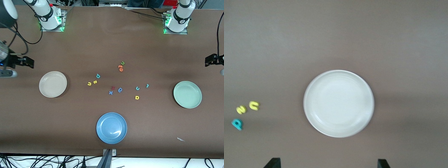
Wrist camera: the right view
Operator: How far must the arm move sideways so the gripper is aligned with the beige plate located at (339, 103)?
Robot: Right 0.8 cm.
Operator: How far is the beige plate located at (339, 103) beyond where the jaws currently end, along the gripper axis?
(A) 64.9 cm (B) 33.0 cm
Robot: (B) 33.0 cm
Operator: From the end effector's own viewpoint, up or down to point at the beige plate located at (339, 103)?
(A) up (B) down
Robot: (A) up
